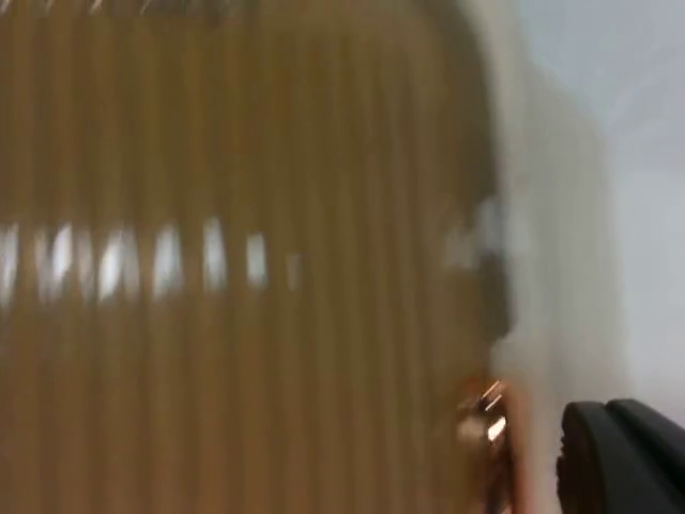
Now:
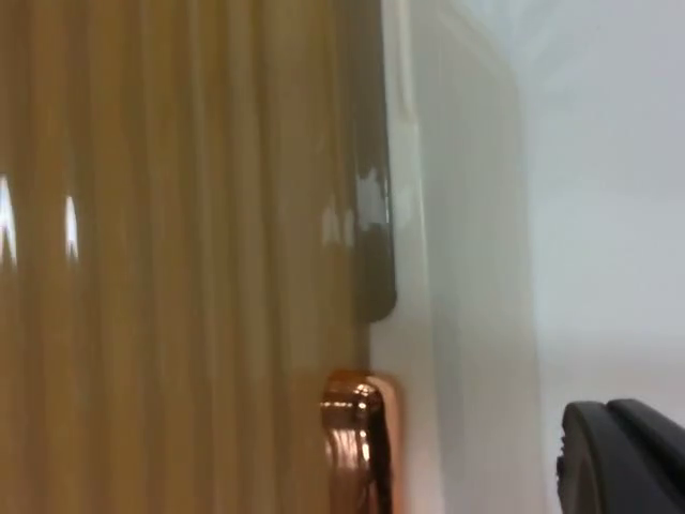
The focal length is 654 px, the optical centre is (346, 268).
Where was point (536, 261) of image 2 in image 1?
[622, 299]
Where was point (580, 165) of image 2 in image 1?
[662, 213]
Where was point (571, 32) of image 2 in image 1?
[652, 96]
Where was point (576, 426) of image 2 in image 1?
on the gripper
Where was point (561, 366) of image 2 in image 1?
[646, 395]
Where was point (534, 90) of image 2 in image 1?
[618, 147]
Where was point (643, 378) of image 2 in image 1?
out of view
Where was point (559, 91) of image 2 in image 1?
[641, 148]
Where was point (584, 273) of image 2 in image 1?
[667, 310]
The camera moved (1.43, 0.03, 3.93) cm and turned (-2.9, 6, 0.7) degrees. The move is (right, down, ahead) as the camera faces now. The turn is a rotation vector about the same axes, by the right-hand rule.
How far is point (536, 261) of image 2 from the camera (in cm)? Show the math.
In image 1: (622, 299)
Lens distortion: small
Corrected for the turn = (622, 299) rotated by (2.9, -6, -0.7) degrees = (544, 262)
Disparity in x = 544 - 536 = 8 px, too small to triangulate
Depth by eye ≈ 25.1 cm
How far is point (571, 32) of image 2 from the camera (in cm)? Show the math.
In image 1: (652, 96)
Lens distortion: small
Corrected for the turn = (652, 96) rotated by (2.9, -6, -0.7) degrees = (574, 65)
Disparity in y = 65 - 32 = 33 px
Pixels from centre = 65 - 268 = -203 px
Depth = (focal length × move down - pixels from centre × move ahead) / disparity = (654 × 0.03 - (-203) × 3.93) / 33 = (19.62 - (-797.79)) / 33 = 817.41 / 33 = 24.8 cm
